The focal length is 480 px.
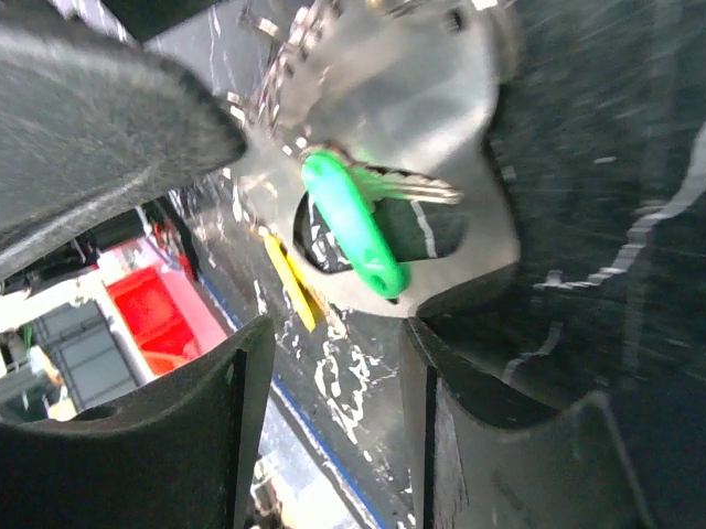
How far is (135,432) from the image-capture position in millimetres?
58

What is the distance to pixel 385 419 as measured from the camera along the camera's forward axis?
0.688 ft

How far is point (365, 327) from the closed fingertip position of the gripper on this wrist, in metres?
0.04

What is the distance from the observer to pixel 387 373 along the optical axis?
186 millimetres

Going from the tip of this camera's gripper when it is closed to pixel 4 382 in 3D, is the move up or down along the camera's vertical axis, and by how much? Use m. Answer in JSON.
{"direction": "down", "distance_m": 0.620}

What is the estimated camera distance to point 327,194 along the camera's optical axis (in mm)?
132

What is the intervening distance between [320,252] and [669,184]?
0.13 metres

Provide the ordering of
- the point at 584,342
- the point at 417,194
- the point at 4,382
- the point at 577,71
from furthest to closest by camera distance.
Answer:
1. the point at 4,382
2. the point at 417,194
3. the point at 584,342
4. the point at 577,71

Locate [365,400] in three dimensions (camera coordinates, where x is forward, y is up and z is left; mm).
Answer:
(220, -63, -6)

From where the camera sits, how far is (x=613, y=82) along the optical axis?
70 mm

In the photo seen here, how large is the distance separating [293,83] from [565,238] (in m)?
0.09

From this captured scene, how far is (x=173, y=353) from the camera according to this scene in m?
0.72

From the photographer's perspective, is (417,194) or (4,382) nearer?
(417,194)

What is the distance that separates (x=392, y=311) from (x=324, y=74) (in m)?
0.07

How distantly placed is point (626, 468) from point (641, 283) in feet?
0.19

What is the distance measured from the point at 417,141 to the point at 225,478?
82 mm

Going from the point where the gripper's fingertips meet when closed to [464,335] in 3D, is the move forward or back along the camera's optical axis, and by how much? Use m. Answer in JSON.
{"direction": "back", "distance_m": 0.019}

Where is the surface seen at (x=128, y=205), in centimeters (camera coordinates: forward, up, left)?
(6.5, 0.8, 3.0)

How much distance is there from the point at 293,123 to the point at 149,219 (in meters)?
0.36

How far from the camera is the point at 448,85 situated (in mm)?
94

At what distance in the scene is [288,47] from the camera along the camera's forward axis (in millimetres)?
138

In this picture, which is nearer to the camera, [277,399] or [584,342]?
[584,342]

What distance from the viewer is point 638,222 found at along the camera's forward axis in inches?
2.98

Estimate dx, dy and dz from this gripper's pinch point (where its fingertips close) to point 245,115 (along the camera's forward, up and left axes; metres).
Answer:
(0.034, 0.076, 0.035)

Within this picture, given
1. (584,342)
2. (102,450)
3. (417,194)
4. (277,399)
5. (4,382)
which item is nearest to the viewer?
(102,450)

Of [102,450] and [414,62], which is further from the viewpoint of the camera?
[414,62]

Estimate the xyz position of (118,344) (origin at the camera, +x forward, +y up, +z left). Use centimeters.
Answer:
(256.2, -42.8, 125.5)
